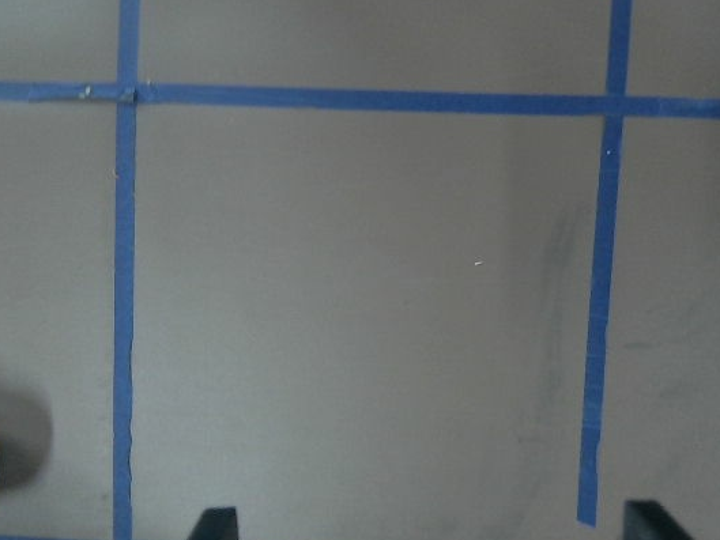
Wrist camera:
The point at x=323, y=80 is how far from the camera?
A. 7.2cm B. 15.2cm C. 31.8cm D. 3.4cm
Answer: C
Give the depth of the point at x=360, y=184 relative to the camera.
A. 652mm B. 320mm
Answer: B
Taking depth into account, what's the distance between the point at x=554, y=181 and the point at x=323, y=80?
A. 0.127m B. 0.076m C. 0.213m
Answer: A
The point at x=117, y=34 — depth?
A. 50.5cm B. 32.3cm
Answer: B
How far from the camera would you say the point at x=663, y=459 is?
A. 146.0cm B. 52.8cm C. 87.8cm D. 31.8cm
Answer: D
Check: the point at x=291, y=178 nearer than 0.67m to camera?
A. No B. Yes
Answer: B
